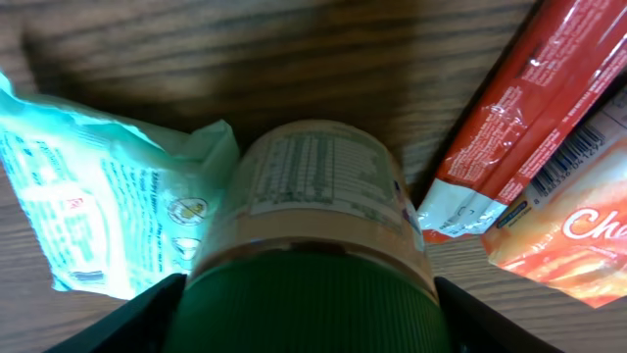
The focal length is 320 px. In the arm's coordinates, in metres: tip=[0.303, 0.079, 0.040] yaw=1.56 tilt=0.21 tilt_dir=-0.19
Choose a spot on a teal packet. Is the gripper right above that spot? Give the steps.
Teal packet: pixel (119, 179)
Spot straight below the gripper: (315, 190)
Offset right in the picture ≈ -0.063 m
Offset up in the picture ≈ 0.022 m
Picture right, in the arm's axes = (cos(yaw), sin(yaw)) = (cos(1.56), sin(1.56)) = (0.011, 1.000)
Picture up, in the arm's axes = (-sin(yaw), cos(yaw)) = (-1.000, 0.011)
Move = offset right × picture right + offset up × picture up = -0.063 × (0.011, 1.000) + 0.022 × (-1.000, 0.011) = (-0.023, -0.063) m
Goal = tip + move = (0.303, 0.079) + (-0.023, -0.063) = (0.280, 0.016) m
Length of the move = √((-0.023)² + (-0.063)²) = 0.067 m
Lined up (within 0.02 m)? 0.067 ≥ 0.02, so no
